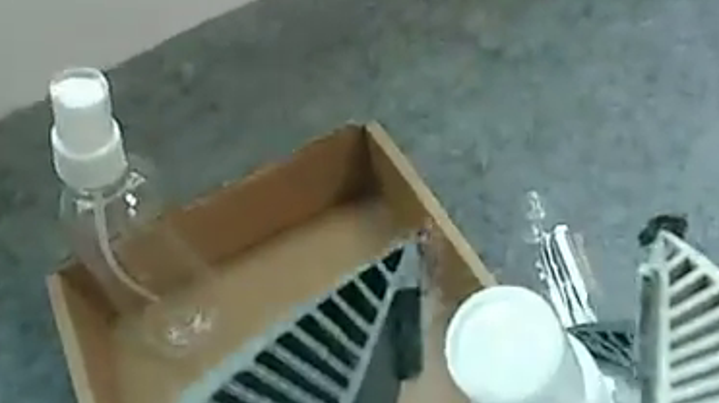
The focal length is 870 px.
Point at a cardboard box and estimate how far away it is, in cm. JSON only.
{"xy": [295, 227], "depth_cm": 41.4}
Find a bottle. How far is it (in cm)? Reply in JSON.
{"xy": [113, 214], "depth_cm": 31.8}
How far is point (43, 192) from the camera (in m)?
0.451
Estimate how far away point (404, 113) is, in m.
0.461
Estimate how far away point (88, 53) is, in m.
0.499
